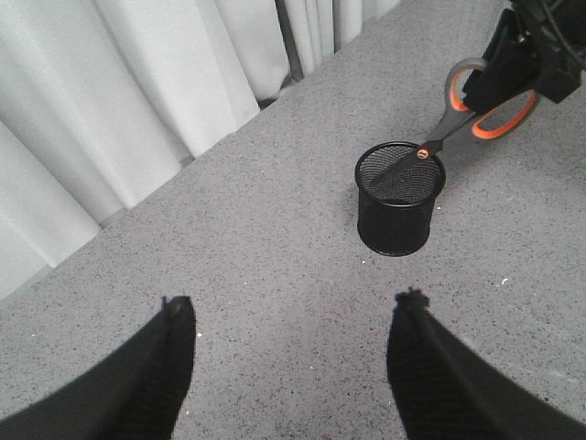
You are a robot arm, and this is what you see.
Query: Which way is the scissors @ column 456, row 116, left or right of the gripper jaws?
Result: right
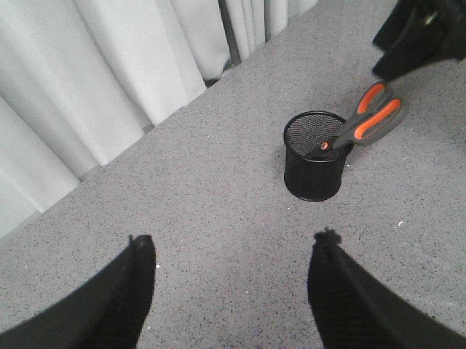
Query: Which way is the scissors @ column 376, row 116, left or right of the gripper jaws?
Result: right
